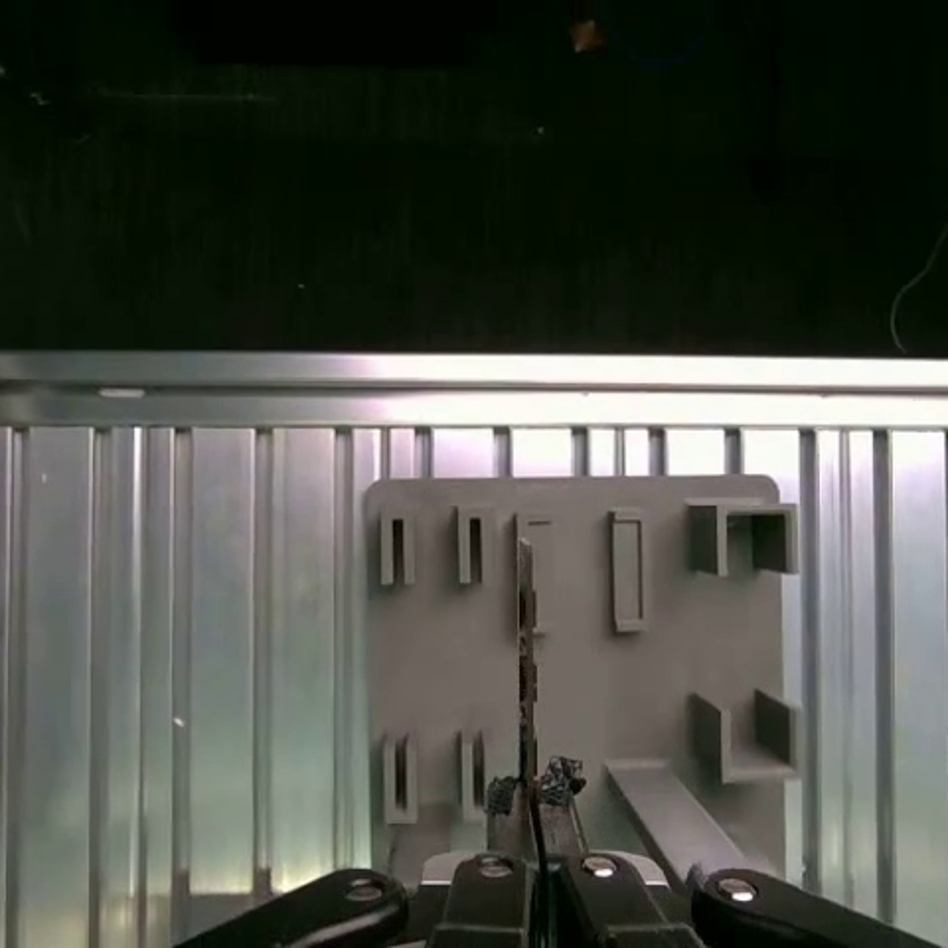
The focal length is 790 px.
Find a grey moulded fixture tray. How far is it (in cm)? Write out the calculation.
Location: (660, 571)
Endpoints: (370, 680), (781, 674)
Size in the image = sqrt((781 - 370)**2 + (680 - 674)**2) = 411 px
Physical size ~ 20.6 cm
Distance from the camera = focal length * physical size / size in the image = 790 * 20.6 / 411 = 39.6 cm
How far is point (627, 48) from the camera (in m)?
1.241
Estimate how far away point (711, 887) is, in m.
0.109
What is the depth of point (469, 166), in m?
1.212
